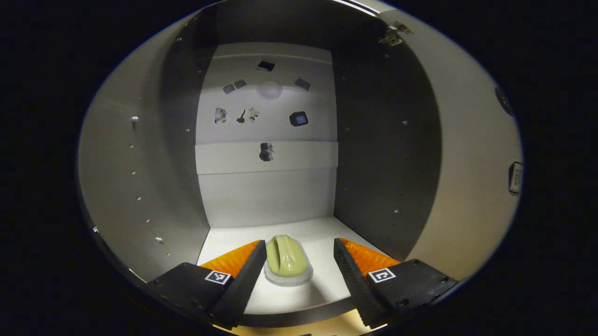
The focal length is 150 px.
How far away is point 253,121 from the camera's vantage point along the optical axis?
32.0 cm

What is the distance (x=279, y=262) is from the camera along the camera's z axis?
0.647 ft

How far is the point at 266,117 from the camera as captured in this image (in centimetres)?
32.8

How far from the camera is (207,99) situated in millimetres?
274

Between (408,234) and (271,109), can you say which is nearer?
(408,234)

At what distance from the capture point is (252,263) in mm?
97

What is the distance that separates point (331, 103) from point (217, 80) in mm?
314

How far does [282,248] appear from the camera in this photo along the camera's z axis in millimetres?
213

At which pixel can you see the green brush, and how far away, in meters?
(286, 259), 0.193 meters

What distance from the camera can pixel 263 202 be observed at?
0.359 metres

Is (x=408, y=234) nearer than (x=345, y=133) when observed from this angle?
Yes

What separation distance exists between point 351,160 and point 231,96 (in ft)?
1.107

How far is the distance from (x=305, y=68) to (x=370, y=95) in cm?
21.9

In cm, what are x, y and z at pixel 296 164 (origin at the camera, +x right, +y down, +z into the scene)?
(-0.2, -2.1, 36.3)

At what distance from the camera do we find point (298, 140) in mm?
357

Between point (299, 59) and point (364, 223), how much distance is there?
1.705 ft

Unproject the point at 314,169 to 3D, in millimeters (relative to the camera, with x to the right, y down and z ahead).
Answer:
(43, -6, 379)

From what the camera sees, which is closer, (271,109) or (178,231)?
(178,231)
